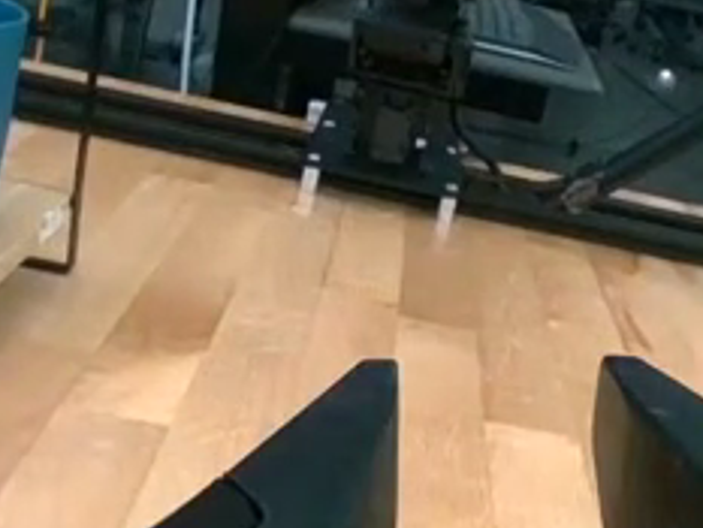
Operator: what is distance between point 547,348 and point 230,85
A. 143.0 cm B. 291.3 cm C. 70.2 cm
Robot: C
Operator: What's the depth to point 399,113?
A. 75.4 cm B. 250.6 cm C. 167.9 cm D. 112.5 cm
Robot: A
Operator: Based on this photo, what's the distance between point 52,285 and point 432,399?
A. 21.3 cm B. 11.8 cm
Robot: A
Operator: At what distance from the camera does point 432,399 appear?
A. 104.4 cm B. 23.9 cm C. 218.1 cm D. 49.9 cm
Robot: D
